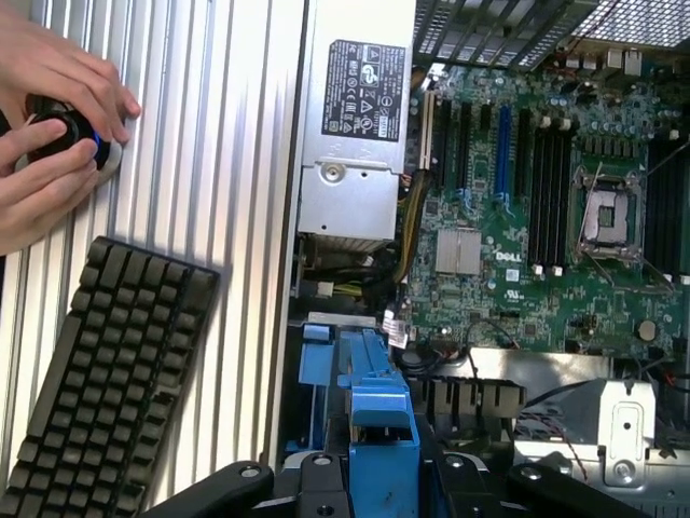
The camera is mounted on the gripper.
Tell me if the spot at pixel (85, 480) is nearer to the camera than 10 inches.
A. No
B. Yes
A

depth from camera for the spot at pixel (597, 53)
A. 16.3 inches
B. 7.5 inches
A

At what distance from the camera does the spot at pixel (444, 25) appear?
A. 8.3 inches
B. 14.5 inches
B

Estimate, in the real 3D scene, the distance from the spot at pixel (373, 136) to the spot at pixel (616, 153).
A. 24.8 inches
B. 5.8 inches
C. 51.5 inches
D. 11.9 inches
D

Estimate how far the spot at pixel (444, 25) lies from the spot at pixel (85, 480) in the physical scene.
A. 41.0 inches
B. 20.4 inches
B

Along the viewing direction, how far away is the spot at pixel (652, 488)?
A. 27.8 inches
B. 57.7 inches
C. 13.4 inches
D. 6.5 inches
C

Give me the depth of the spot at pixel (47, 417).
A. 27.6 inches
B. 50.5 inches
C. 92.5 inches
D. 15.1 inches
D

